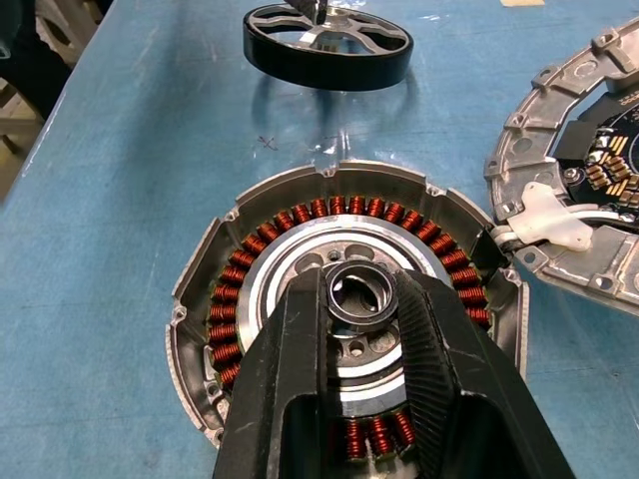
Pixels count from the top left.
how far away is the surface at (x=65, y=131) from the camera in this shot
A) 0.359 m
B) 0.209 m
B
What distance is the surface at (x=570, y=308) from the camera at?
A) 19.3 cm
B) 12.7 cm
B
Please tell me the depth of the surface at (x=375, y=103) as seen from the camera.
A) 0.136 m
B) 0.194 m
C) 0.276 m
B
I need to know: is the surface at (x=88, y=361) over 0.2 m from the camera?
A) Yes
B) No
B
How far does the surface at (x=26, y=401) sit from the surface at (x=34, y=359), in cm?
1.4 cm
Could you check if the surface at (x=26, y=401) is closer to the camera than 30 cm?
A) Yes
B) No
A
